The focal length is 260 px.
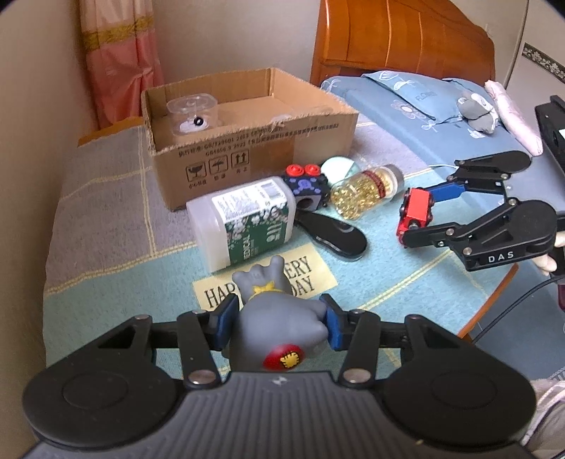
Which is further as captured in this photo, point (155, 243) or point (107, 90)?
point (107, 90)

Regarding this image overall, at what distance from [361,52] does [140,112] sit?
95.1cm

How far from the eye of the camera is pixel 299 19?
88.2 centimetres

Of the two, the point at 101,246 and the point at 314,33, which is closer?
the point at 101,246

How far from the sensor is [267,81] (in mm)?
446

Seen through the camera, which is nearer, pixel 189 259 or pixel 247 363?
pixel 247 363

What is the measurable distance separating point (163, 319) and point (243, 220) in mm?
106

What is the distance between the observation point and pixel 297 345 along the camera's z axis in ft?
0.37

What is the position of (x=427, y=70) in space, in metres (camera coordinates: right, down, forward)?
(0.839, -0.954, 1.103)

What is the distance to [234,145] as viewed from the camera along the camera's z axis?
24.7cm

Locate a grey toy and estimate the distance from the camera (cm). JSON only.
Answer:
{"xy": [279, 317], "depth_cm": 11.8}

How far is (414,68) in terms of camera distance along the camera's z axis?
1.07 meters

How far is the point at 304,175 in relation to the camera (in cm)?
28.3

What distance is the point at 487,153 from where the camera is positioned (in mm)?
719

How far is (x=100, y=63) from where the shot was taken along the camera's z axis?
486 mm

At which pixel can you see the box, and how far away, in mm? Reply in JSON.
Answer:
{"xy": [254, 141], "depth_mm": 255}

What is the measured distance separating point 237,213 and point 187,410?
158 mm

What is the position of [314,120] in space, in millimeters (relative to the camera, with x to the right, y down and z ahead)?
(38, -130, 272)

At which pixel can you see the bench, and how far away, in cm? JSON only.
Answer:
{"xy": [106, 282], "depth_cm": 20.8}

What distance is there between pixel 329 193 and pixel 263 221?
0.10m
